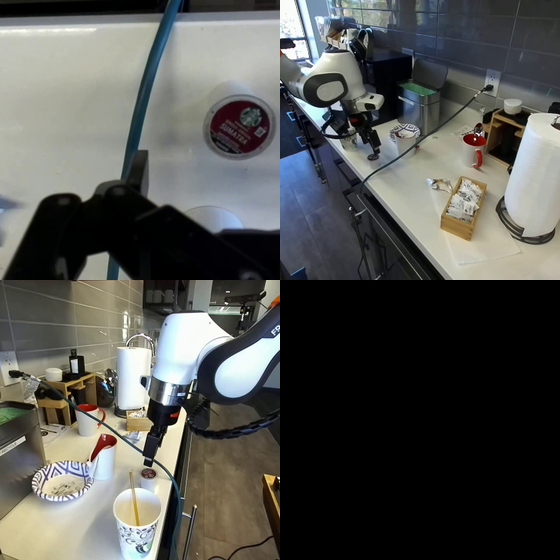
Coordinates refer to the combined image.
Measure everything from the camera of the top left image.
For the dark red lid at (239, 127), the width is 46 mm.
